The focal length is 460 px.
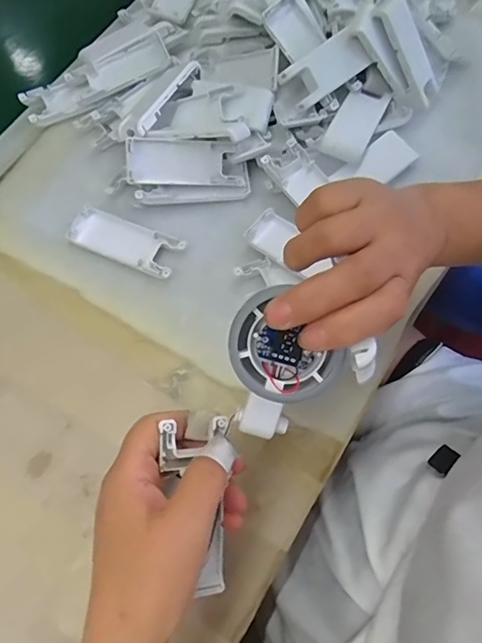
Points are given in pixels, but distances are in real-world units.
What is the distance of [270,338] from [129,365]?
0.644ft

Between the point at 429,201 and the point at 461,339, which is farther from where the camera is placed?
the point at 461,339

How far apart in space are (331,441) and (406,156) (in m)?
0.278

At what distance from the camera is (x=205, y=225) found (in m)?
0.419

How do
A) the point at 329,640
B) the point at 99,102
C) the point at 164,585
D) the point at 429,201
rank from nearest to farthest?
1. the point at 164,585
2. the point at 429,201
3. the point at 329,640
4. the point at 99,102

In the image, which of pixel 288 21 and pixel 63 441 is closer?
pixel 63 441

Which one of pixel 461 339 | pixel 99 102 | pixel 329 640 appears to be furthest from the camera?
pixel 461 339

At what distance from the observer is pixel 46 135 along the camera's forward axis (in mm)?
464

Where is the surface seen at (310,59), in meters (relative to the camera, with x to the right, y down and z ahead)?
(0.062, -0.234, 0.413)

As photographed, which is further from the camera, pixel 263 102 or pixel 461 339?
pixel 461 339

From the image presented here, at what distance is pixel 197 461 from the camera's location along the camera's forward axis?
236 mm

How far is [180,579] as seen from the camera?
0.212m

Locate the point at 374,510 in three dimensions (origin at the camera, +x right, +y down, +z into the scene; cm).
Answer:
(10.5, 14.8, 36.4)

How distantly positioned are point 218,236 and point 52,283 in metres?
0.155

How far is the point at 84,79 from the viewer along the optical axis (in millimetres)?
473

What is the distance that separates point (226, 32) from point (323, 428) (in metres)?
0.413

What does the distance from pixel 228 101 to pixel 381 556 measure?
407 mm

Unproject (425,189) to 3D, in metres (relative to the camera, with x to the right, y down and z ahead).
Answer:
(0.117, -0.084, 0.293)

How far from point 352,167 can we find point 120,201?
216 millimetres

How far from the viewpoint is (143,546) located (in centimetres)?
21.1

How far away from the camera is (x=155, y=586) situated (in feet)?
0.679

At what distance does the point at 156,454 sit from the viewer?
24.7cm

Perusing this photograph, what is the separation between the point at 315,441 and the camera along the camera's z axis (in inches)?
14.21
